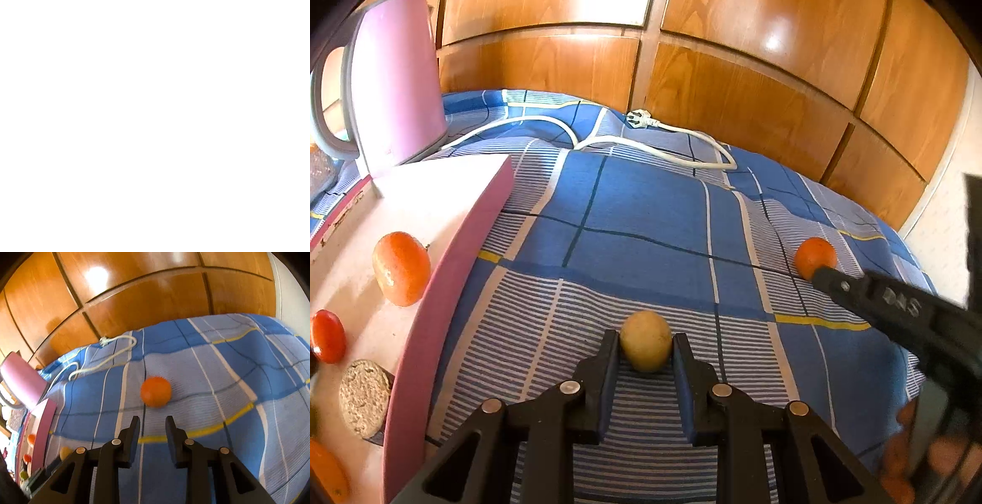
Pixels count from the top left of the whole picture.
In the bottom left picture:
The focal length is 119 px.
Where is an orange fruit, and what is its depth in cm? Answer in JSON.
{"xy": [156, 392], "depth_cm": 13.5}
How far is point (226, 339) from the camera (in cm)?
19.3
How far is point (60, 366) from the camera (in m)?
0.394
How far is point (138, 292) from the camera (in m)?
0.259
